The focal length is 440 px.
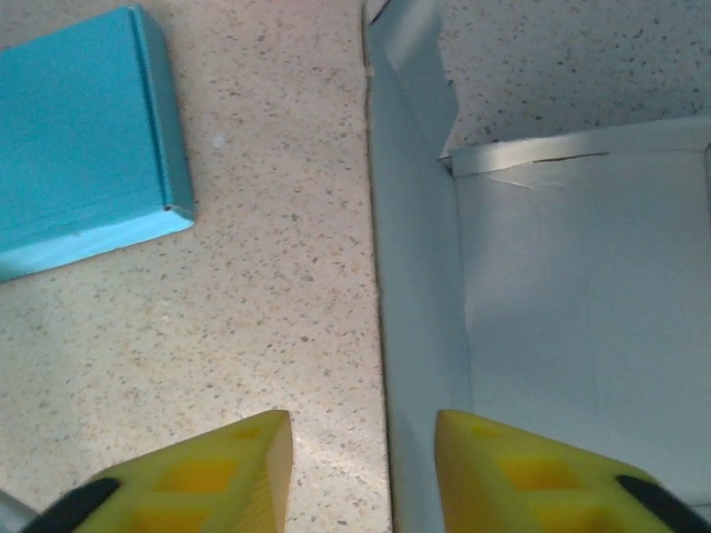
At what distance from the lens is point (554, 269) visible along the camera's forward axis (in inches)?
9.34

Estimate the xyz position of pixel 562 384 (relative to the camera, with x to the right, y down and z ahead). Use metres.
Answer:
(0.112, 0.062, 0.235)

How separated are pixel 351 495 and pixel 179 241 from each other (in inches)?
7.52

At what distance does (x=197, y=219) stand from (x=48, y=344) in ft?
0.465

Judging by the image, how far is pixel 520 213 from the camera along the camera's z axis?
0.242 m

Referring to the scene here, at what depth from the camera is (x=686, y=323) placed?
224mm

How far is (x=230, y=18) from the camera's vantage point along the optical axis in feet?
0.920

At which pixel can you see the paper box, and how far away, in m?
[578,300], 0.235 m

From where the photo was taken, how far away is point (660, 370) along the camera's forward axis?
0.740ft

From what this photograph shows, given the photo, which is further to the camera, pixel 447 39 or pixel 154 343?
pixel 154 343

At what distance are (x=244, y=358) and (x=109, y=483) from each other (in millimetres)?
212

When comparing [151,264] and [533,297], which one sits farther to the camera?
[151,264]

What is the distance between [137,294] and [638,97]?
32.2 centimetres

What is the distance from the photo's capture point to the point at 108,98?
261 millimetres

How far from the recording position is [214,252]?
277 mm

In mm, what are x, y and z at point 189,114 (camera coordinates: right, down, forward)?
(-110, -103, 284)

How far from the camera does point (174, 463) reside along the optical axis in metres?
0.071

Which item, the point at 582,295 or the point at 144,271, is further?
the point at 144,271
